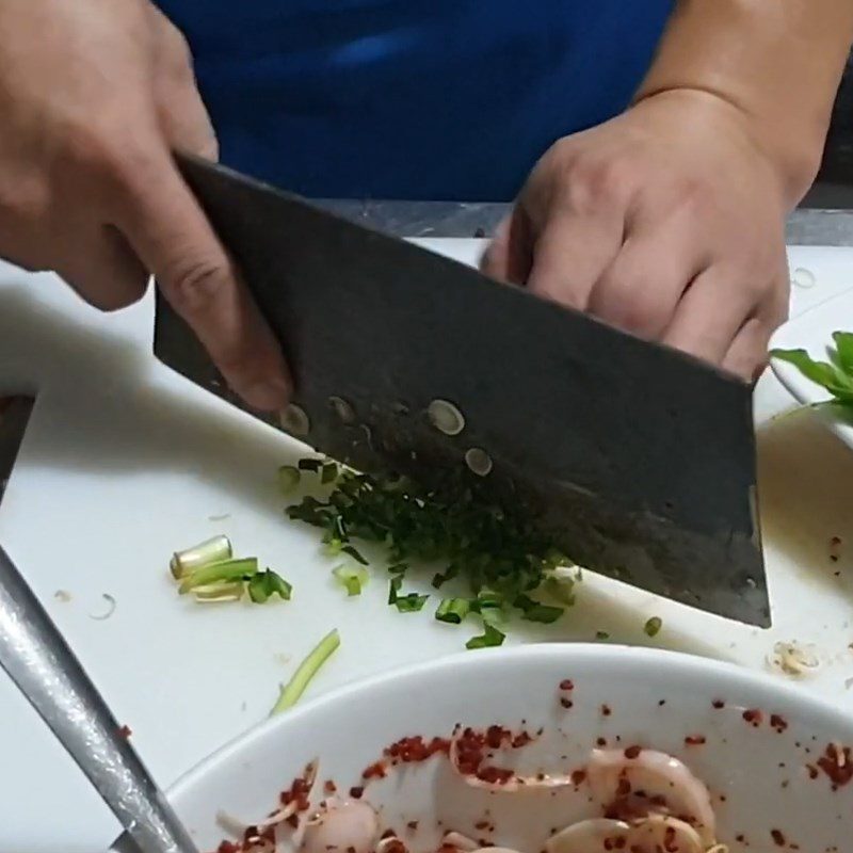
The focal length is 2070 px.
What depth would a depth sensor at the camera report for the sliced onion at pixel <511, 781>? ~60.5 centimeters
For this image, is the chopped green onion at pixel <306, 673> less than 40 centimeters away from the camera? no
How far into the scene is the cleaver, counting from the camera? ~66.2 centimeters
